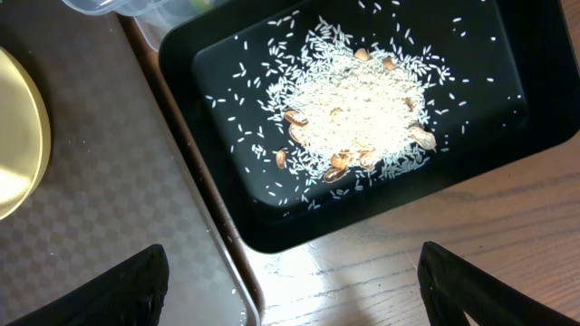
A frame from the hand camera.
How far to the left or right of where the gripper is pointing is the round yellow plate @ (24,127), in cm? 24.1 centimetres to the left
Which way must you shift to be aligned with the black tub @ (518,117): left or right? right
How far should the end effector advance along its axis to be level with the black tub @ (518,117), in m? about 0.170 metres
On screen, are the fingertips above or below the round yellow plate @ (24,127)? below
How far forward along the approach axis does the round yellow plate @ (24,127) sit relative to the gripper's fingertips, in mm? about 182 millimetres
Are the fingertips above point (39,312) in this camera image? yes
